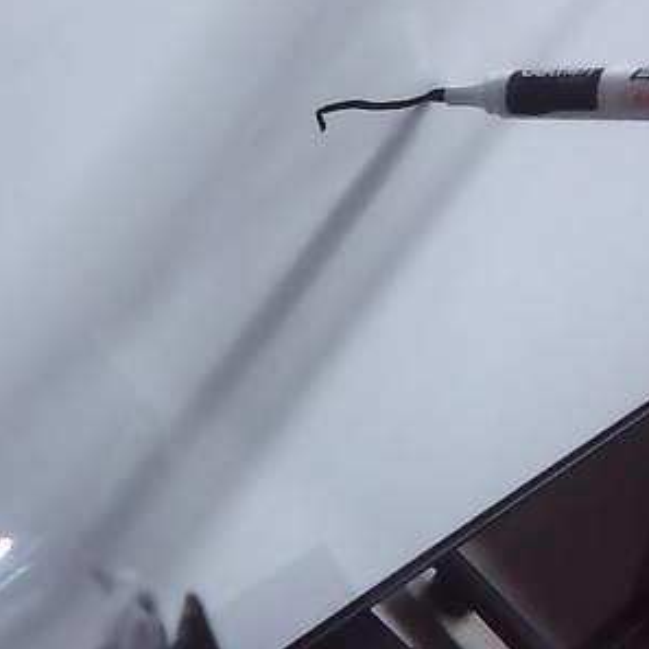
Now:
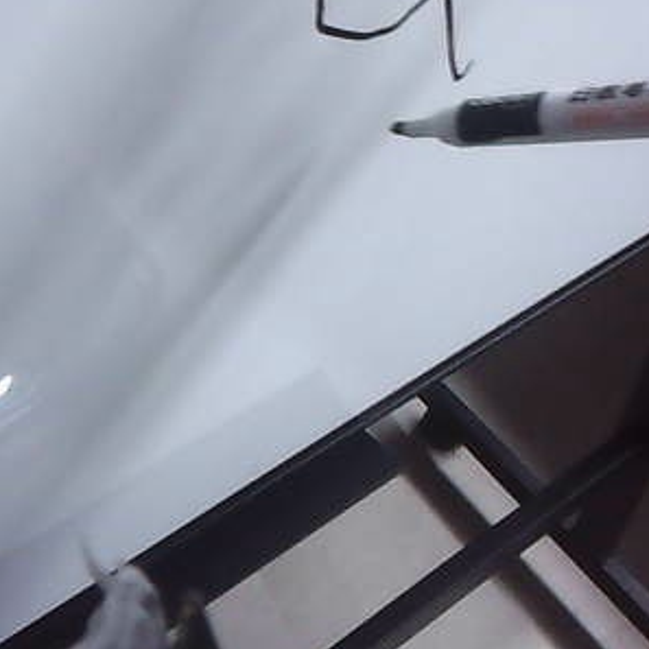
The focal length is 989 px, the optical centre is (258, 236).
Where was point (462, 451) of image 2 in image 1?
[474, 618]
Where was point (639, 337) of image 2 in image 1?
[647, 500]
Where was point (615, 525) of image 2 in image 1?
out of view
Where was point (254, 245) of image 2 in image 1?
[258, 425]
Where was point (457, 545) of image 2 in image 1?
out of view
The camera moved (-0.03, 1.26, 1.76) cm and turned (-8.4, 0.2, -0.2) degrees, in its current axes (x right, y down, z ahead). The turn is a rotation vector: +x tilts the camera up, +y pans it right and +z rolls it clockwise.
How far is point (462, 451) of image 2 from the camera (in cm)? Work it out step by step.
In image 1: (474, 618)
Lens distortion: small
Without the rotation = (474, 618) rotated by (8.4, -0.2, 0.2) degrees = (460, 460)
Parallax in y = 460 - 451 = 9 px, too small to triangulate
Depth ~ 123.7 cm
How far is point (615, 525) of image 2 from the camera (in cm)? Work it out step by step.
In image 1: out of view, so can't triangulate
Depth ~ 105.1 cm
